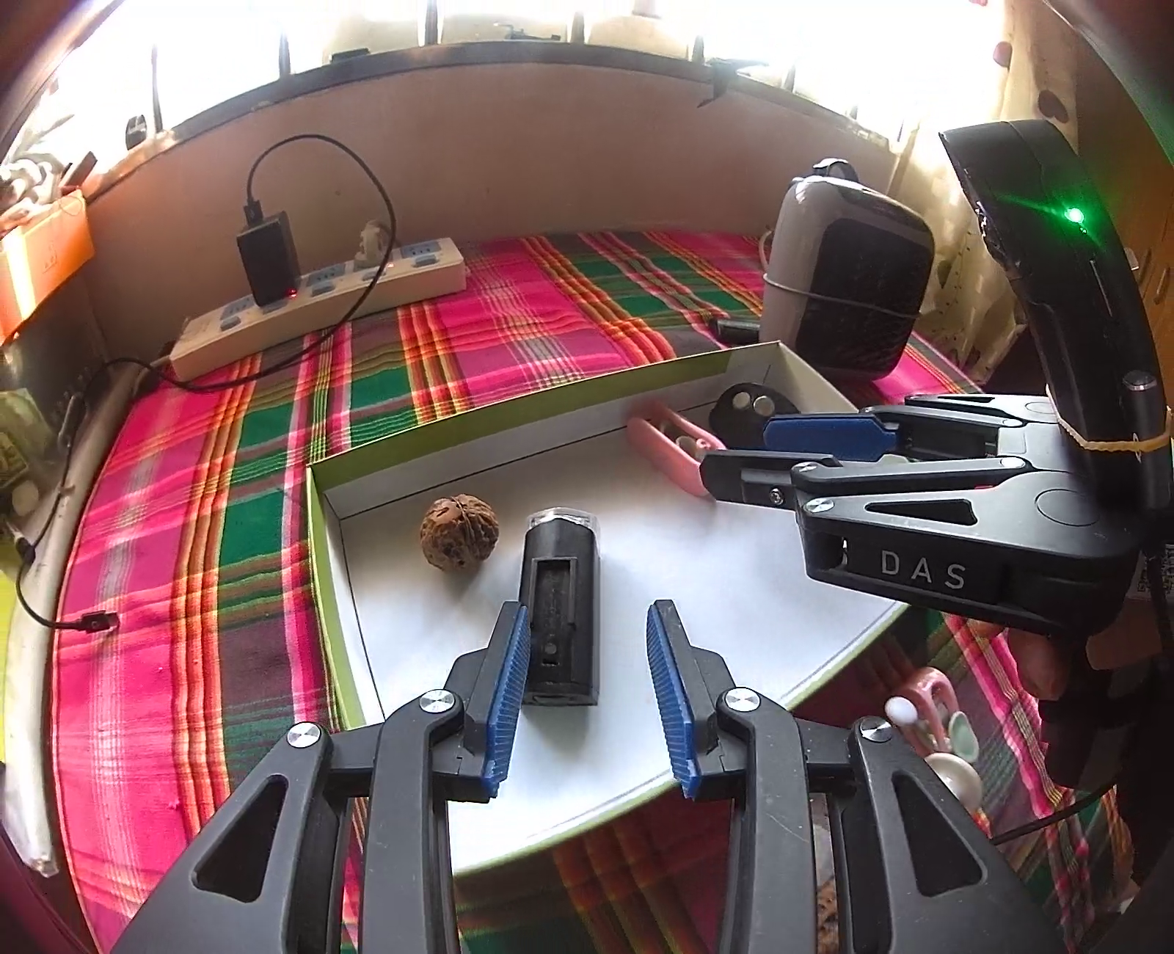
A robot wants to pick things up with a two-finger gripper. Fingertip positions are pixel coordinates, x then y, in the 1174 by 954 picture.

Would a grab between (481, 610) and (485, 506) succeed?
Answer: Yes

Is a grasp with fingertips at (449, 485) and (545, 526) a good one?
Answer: No

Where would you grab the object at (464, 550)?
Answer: [[414, 537], [520, 578]]

